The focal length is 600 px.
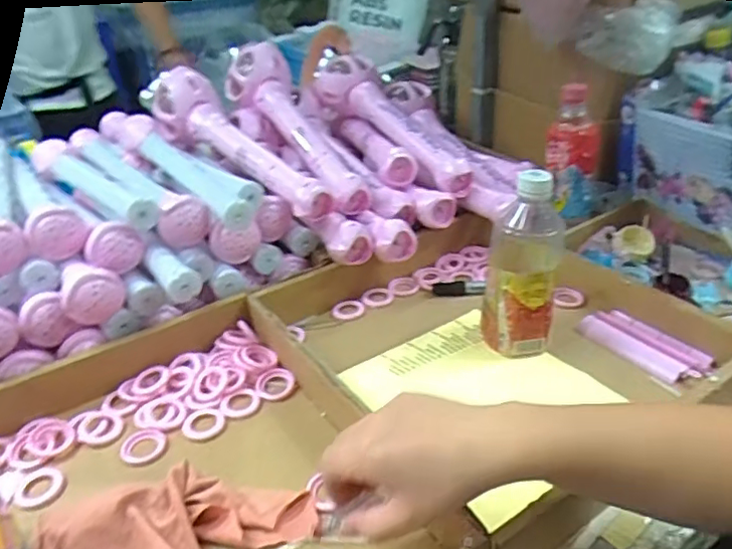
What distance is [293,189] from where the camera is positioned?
2.220ft

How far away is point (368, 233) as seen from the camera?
67.5 centimetres

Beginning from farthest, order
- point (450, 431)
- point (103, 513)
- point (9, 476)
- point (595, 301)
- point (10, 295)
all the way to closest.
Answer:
point (595, 301), point (10, 295), point (9, 476), point (103, 513), point (450, 431)

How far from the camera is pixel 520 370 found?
23.50 inches

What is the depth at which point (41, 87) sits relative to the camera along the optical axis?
1431mm

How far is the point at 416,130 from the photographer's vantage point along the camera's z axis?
822 mm

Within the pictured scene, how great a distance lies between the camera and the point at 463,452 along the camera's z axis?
13.48 inches

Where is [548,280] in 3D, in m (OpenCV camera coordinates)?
(0.174, 0.005, 0.568)

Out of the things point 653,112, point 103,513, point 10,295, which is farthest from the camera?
point 653,112

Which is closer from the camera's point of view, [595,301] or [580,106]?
[595,301]

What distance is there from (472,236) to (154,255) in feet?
1.32

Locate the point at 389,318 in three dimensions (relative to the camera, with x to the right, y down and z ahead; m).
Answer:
(0.028, 0.051, 0.697)

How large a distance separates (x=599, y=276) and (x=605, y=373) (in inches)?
4.94

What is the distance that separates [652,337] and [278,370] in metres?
0.39

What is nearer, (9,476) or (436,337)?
(9,476)

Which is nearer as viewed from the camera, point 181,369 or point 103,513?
point 103,513

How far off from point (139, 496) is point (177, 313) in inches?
8.99

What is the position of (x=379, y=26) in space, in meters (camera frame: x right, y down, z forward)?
(0.039, -0.720, 1.733)

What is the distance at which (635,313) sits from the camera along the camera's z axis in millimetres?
650

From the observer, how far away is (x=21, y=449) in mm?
520

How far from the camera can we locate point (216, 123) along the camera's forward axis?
781 millimetres

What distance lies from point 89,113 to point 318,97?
0.91 m

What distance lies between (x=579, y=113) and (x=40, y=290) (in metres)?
0.66
